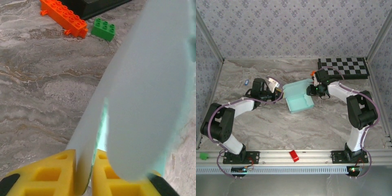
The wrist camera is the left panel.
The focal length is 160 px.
I'm curious how wide the green brick @ (103, 29) is.

4.7 cm, roughly.

Give me the direct distance from the paper box @ (151, 82) to the green brick @ (103, 29).

Close to 30.4 cm.

Okay, the orange brick @ (64, 16) versus the paper box @ (151, 82): which one's closer to the camera?

Looks like the paper box.

